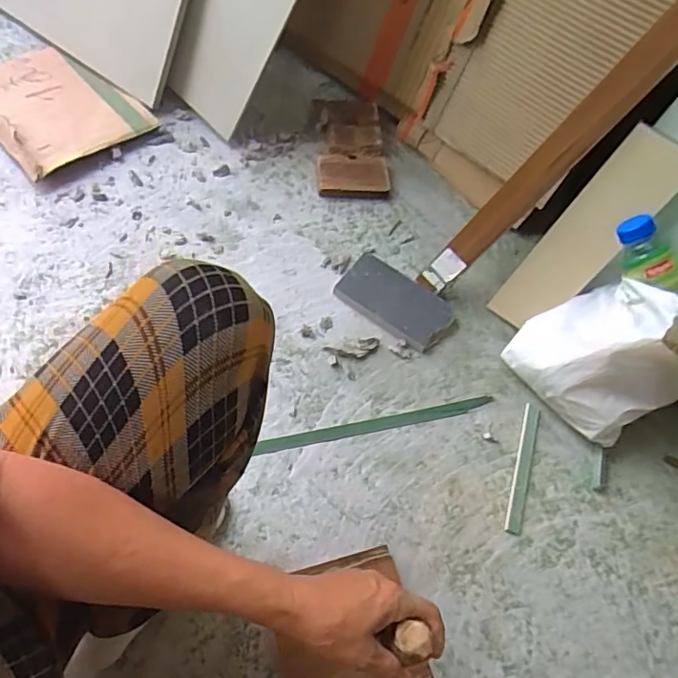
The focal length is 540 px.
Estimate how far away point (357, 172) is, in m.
0.931
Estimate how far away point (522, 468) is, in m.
0.765
